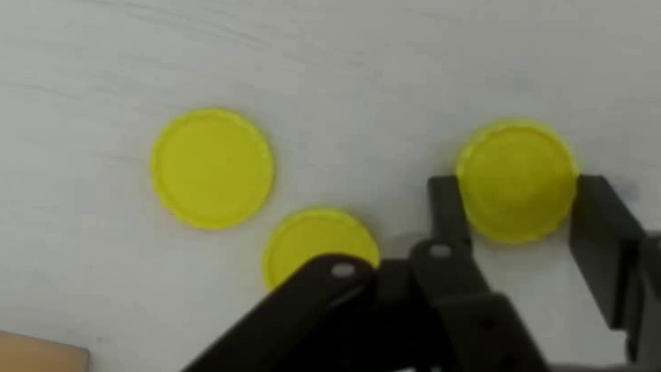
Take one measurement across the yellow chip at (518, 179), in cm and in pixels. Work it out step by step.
True span: about 3.3 cm
Endpoints: (502, 120), (536, 240)
Span in pixels = sqrt((536 - 502)^2 + (240 - 120)^2) = 125 px
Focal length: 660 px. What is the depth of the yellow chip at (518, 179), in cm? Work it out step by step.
Depth = focal length * true span / span in pixels = 660 * 3.3 / 125 = 17.4 cm
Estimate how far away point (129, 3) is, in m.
0.169
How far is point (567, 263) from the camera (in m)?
0.178
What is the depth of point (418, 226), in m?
0.177
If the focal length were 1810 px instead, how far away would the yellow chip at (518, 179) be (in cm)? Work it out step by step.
Depth = focal length * true span / span in pixels = 1810 * 3.3 / 125 = 47.8 cm
